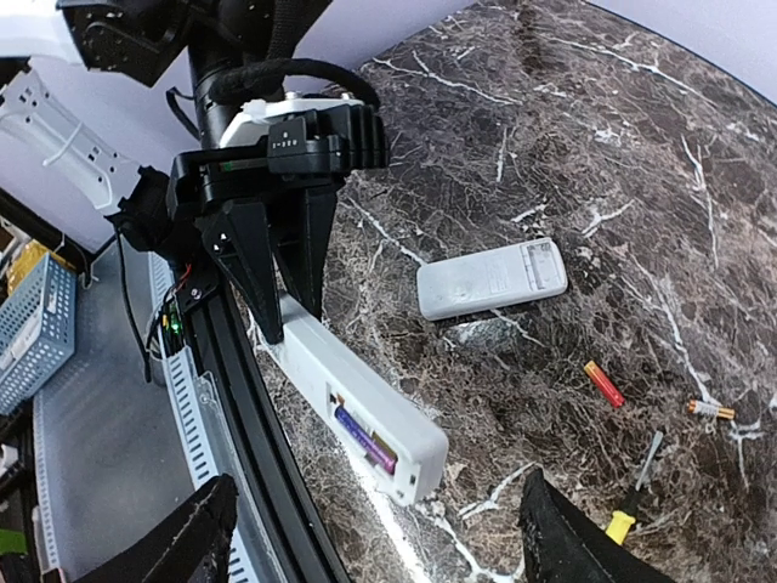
Input: When the wrist drifts right in the image from above the reddish-purple battery at (366, 441), is it going toward or away from the loose red battery at (603, 383)?
Output: toward
Input: Which is horizontally closer to the image's right edge, the loose red battery at (603, 383) or the reddish-purple battery at (366, 441)?
Output: the loose red battery
Input: If you moved straight from the lens to each object at the same pace, which trip, to the loose red battery at (603, 383) or the reddish-purple battery at (366, 441), would be quicker?
Output: the reddish-purple battery
